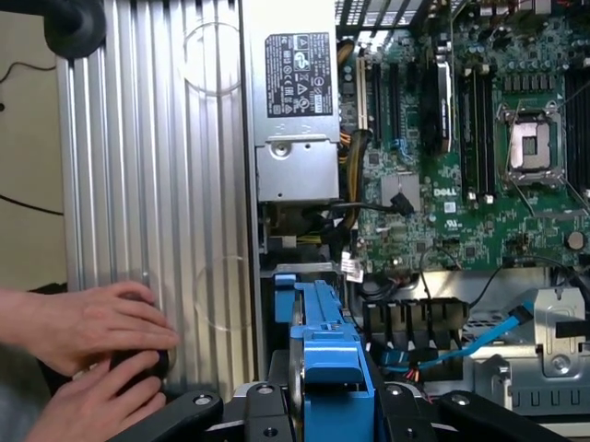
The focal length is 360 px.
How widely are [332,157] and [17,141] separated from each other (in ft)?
4.968

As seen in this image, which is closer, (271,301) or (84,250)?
(271,301)

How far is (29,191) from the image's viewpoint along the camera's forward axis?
4.349ft

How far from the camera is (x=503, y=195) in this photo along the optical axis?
426 millimetres

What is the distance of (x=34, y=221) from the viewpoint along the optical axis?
131.7cm

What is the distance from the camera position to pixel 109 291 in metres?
0.394

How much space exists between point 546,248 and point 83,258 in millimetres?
569

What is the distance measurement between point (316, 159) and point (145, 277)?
296 millimetres

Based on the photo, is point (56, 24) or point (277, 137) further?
point (56, 24)

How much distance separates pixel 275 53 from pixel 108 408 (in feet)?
1.212

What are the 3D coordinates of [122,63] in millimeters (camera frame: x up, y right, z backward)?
(205, -217, -453)

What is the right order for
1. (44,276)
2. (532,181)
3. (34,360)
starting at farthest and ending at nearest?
(44,276) → (34,360) → (532,181)

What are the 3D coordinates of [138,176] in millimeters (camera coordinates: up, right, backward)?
(62, -196, -456)

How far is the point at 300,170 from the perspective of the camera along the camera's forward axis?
282 millimetres

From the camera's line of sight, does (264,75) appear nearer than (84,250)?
Yes

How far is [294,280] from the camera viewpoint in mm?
289

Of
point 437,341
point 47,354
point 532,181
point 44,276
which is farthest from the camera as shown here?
point 44,276

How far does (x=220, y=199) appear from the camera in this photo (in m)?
0.455

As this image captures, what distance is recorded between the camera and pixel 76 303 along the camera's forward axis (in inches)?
14.87

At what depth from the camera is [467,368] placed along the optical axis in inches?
13.76

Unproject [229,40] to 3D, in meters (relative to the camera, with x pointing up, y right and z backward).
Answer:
(0.231, -0.081, -0.448)

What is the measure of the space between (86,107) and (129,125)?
0.198ft
